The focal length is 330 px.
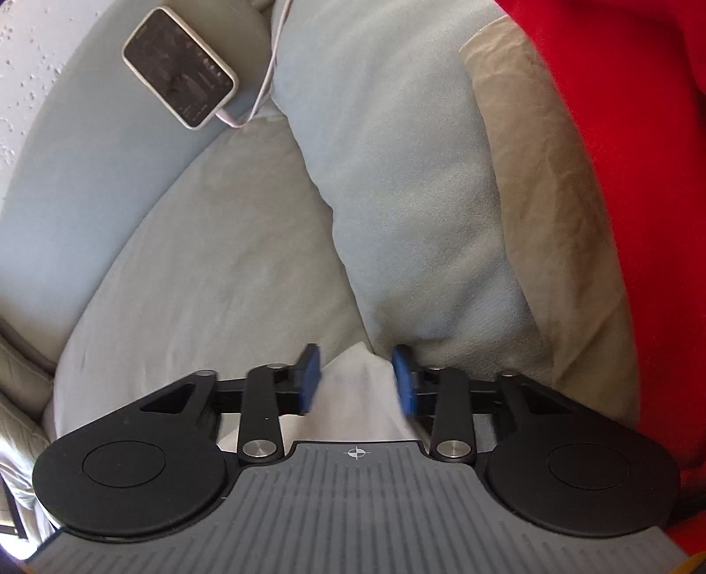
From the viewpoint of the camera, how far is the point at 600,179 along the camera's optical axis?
0.061 m

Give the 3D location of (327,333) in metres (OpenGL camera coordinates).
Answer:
(-0.021, -0.032, -0.201)

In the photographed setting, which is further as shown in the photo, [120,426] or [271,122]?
[271,122]

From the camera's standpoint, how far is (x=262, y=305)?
226 mm

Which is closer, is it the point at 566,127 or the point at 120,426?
the point at 120,426

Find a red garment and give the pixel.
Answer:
(652,176)

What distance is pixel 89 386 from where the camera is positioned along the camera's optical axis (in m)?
0.340

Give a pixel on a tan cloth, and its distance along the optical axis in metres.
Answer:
[551, 220], 0.086 metres

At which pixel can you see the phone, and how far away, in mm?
(178,86), 273 mm

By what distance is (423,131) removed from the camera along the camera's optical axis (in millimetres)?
136

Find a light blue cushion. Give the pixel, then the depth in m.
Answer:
(397, 176), 0.150 m

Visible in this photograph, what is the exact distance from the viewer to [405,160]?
14.5 cm

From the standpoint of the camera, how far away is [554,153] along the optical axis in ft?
0.267

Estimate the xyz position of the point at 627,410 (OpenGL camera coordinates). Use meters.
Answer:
(0.071, -0.035, -0.061)

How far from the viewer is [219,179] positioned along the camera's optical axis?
0.301 meters

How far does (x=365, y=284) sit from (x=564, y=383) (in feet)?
0.368

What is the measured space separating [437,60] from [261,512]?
0.173 metres

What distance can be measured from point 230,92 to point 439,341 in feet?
1.048

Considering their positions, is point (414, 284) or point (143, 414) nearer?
point (143, 414)

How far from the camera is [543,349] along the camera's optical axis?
0.317 ft

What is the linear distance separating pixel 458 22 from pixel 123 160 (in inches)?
16.03
